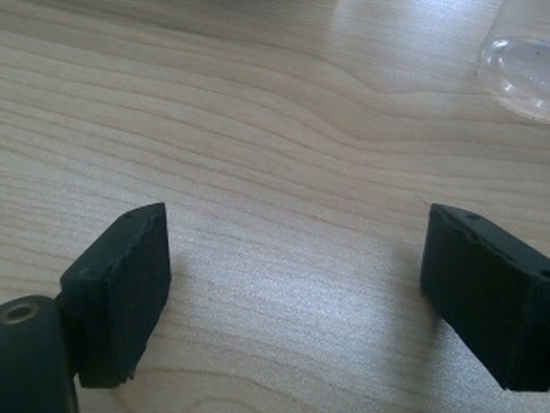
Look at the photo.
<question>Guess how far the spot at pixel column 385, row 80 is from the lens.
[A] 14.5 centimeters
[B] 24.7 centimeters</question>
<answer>A</answer>
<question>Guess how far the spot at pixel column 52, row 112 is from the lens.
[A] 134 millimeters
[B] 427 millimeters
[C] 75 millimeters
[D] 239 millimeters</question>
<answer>A</answer>
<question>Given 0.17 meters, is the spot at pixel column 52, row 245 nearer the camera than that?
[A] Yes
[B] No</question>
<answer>A</answer>
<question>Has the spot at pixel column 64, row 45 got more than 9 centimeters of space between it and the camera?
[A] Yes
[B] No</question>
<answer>A</answer>
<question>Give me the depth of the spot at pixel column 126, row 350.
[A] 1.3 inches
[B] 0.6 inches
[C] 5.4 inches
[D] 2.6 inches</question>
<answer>D</answer>
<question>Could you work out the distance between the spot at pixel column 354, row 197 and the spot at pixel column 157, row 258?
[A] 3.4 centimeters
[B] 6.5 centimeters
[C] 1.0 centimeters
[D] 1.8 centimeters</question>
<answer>B</answer>
